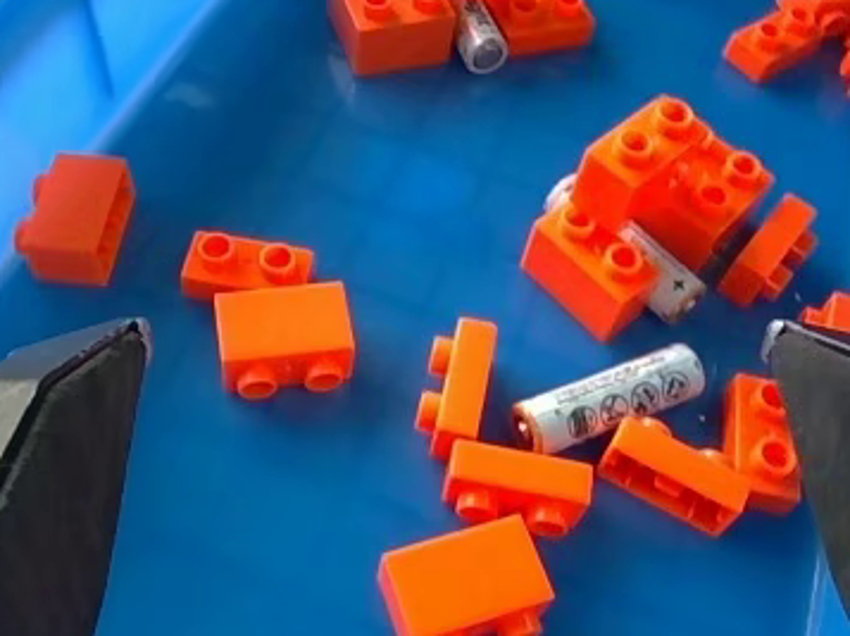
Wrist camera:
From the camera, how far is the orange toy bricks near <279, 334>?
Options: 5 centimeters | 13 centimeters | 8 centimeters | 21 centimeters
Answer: 21 centimeters
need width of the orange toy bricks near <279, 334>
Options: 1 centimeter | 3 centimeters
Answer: 3 centimeters
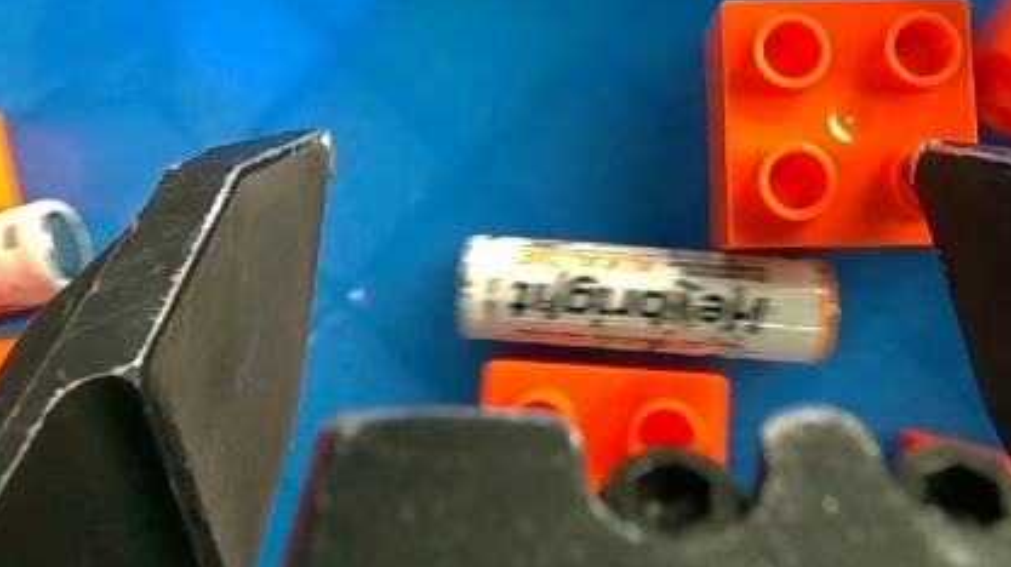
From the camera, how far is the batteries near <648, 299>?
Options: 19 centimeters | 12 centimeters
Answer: 12 centimeters
